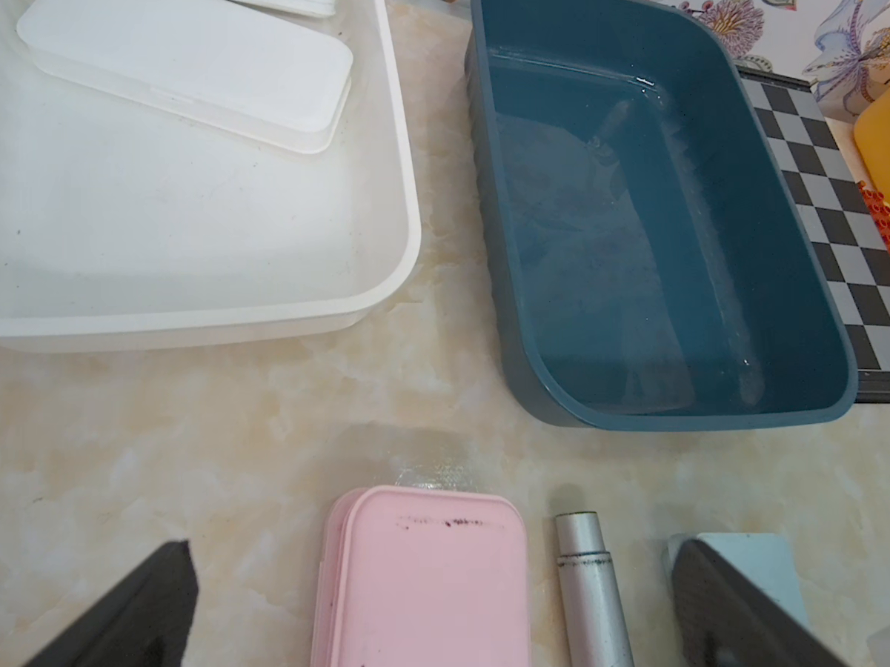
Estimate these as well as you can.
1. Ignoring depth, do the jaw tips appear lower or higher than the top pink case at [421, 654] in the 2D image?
Higher.
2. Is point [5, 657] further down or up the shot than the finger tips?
Down.
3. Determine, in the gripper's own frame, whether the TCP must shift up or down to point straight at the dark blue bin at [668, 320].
Down.
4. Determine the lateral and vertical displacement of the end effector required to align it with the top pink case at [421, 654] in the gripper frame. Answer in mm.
7 millimeters left, 137 millimeters down.
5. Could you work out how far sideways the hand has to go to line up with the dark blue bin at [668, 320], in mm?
181 millimeters right.
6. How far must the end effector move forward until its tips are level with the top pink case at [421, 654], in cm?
~6.1 centimeters.
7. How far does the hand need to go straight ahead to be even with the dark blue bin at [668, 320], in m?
~0.274 meters.
